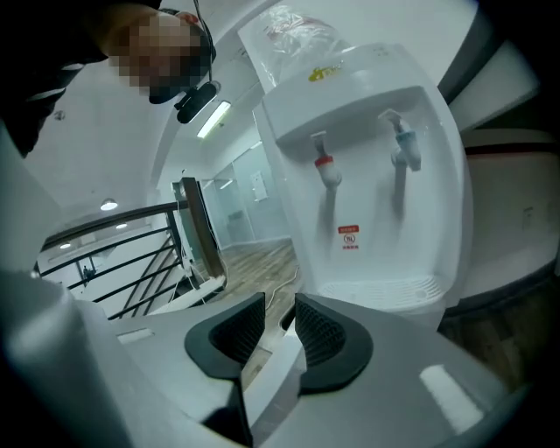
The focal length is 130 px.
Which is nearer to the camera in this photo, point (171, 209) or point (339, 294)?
point (339, 294)

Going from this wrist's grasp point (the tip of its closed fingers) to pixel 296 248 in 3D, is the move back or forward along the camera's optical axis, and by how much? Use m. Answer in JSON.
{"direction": "forward", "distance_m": 0.126}

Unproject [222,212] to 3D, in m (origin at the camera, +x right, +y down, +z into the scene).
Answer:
(-1.887, -0.401, 4.100)

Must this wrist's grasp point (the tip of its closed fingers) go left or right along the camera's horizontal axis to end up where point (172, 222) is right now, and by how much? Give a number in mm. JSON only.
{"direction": "left", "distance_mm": 1035}

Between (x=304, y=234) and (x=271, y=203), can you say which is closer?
(x=304, y=234)

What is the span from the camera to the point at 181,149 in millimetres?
2984

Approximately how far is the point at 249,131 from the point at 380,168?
3377 mm

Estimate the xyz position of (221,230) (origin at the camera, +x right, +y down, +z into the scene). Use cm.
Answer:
(-191.6, 20.0, 410.3)

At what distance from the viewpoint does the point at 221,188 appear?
12.382 feet

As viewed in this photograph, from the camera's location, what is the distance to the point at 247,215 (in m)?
3.531

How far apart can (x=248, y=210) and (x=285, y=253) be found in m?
1.936

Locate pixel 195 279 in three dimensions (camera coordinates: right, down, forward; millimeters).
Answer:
(-887, 576, 1185)

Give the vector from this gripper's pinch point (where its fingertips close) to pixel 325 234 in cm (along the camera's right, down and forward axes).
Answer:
(8.4, -3.5, 11.6)

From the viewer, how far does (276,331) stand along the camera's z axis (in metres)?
0.646

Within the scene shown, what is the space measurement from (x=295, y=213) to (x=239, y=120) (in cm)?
370.6

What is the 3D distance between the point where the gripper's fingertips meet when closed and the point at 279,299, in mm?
979

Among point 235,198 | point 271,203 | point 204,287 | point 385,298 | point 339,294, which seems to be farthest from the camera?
point 235,198

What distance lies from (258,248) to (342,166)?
8.724 feet

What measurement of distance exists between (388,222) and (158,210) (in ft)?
4.890

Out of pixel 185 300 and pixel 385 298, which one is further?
pixel 185 300

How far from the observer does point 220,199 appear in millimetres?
3963

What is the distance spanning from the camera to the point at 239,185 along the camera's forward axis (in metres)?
3.358

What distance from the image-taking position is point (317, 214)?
220 millimetres

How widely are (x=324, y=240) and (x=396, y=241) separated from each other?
0.118 metres

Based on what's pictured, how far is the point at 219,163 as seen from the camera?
11.358ft

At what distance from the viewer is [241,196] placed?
3422 millimetres

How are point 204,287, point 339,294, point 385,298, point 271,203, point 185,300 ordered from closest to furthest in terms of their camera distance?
1. point 385,298
2. point 339,294
3. point 185,300
4. point 204,287
5. point 271,203
